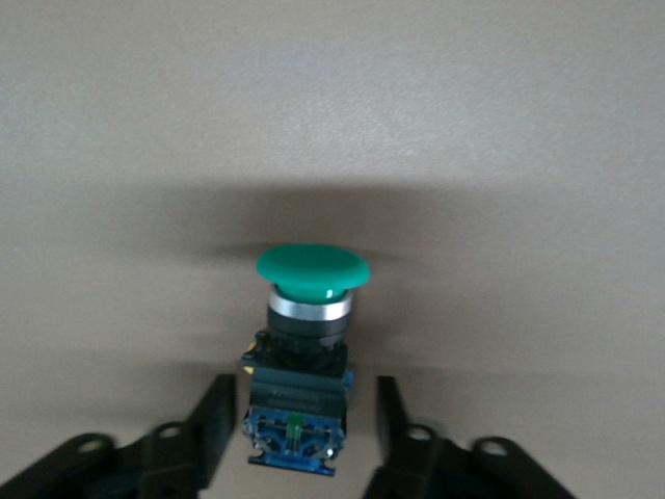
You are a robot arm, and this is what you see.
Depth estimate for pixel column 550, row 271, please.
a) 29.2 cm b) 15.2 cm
b) 15.2 cm

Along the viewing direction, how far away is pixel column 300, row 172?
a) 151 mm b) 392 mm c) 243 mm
a) 151 mm

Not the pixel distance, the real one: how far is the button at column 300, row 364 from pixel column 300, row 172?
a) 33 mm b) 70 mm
b) 70 mm

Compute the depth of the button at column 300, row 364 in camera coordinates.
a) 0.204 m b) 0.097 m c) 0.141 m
c) 0.141 m

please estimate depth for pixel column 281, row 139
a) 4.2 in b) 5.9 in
b) 5.9 in

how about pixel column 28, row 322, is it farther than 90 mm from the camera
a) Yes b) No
a) Yes

